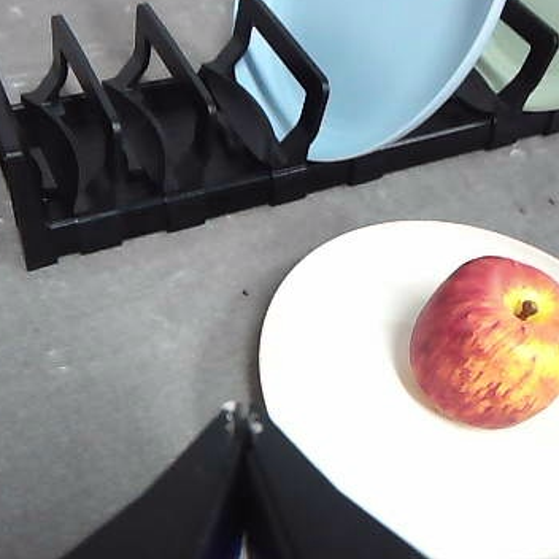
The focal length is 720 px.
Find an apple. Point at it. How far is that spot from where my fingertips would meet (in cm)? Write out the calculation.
Where the fingertips would meet: pixel (242, 427), depth ≈ 13.3 cm
Apple: pixel (496, 340), depth ≈ 30.7 cm
Forward = object depth - fingertip depth = 30.7 - 13.3 = 17.4 cm
Right of the fingertips ≈ 10.8 cm
Down from the fingertips ≈ -0.2 cm
Distance = √(forward² + right² + down²) = √(17.4² + 10.8² + (-0.2)²) = 20.5 cm
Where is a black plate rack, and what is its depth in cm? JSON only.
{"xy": [119, 161], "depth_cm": 37.3}
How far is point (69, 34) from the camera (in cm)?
39.3
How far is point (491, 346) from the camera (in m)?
0.307
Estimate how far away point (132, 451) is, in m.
0.326
